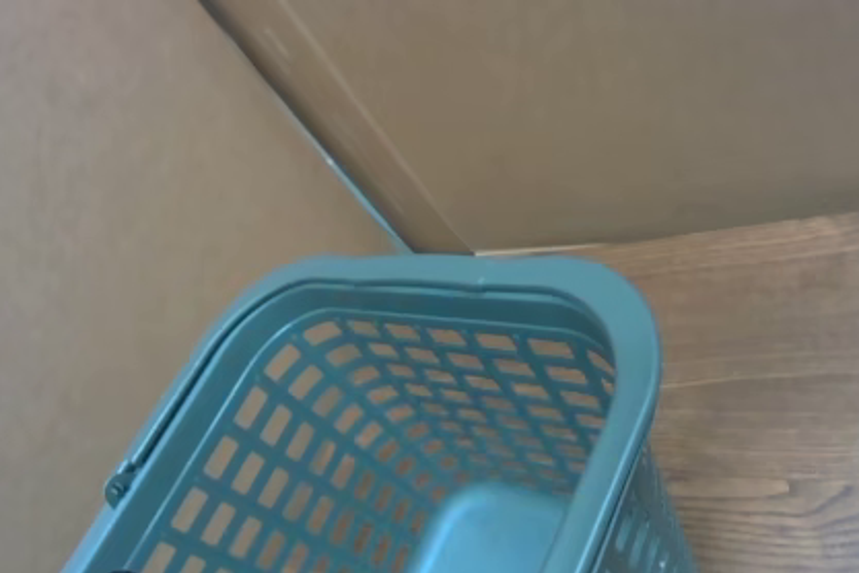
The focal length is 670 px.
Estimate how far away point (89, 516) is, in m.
0.562
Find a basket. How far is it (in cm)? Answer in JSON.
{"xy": [388, 462], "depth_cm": 52.0}
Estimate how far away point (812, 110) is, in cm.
52.8
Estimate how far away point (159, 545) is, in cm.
40.1
